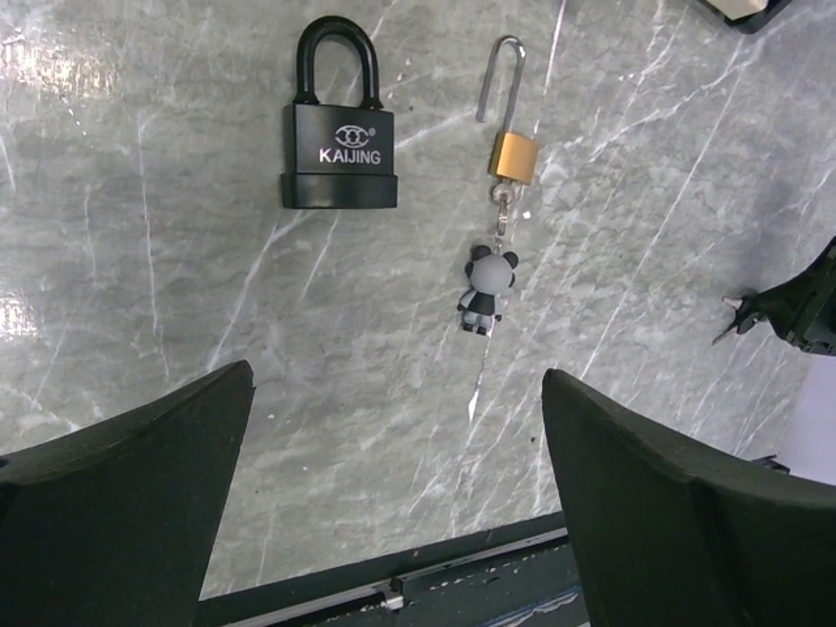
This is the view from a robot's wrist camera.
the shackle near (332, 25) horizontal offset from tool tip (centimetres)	left 3.5
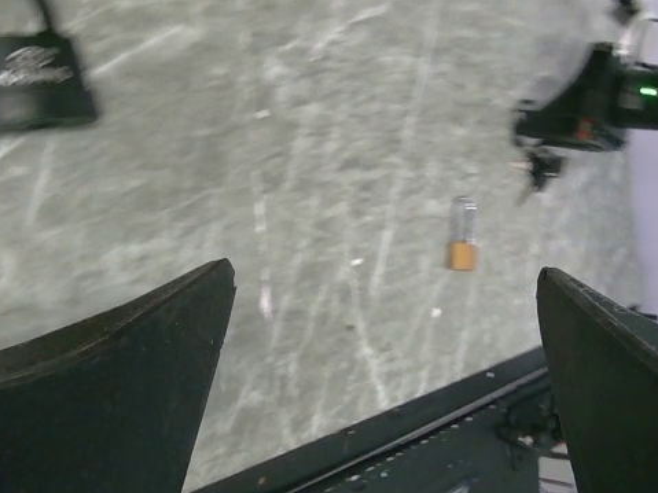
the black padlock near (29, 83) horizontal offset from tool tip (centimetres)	left 19.5
